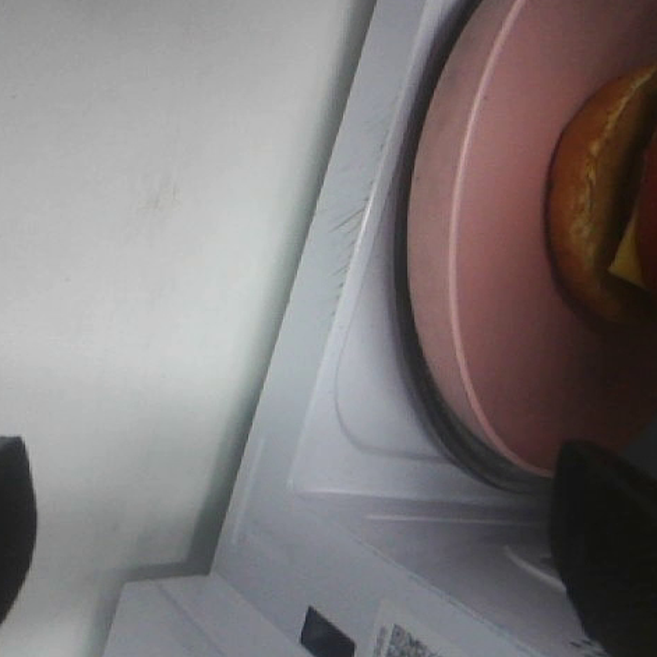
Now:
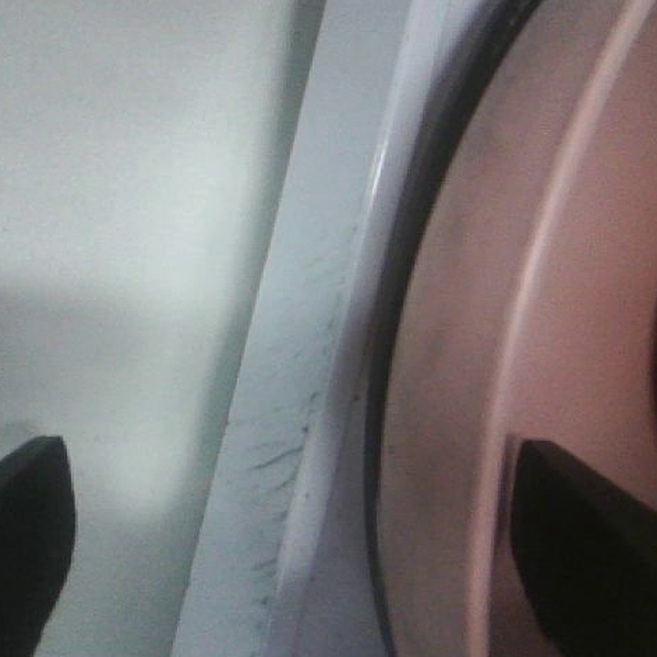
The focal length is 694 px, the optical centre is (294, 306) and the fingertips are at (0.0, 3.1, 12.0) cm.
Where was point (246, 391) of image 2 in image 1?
[328, 192]
